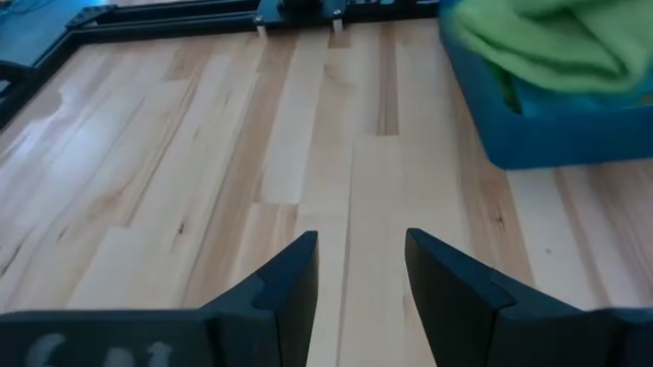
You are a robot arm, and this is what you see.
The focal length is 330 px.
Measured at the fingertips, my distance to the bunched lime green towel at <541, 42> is 0.264 m.
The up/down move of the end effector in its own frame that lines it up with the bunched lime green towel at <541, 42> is 0.076 m up.
